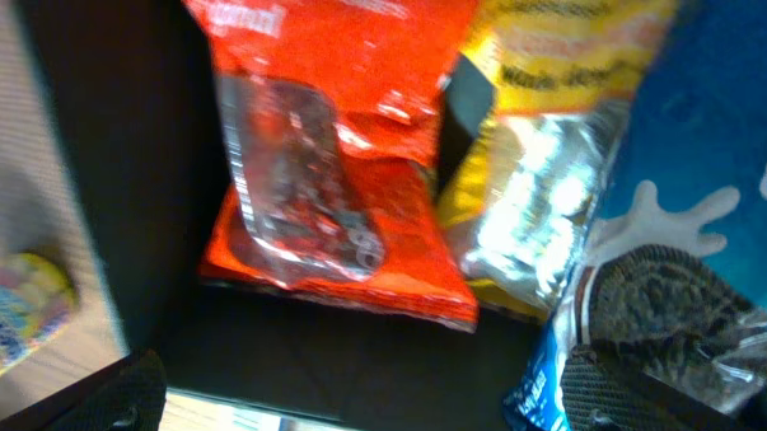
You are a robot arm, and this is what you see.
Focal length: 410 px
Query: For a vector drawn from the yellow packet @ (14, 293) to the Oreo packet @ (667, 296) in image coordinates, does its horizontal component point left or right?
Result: right
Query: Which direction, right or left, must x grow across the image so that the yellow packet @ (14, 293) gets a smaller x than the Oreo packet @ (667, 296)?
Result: right
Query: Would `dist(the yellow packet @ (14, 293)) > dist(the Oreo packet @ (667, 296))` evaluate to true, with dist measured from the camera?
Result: yes
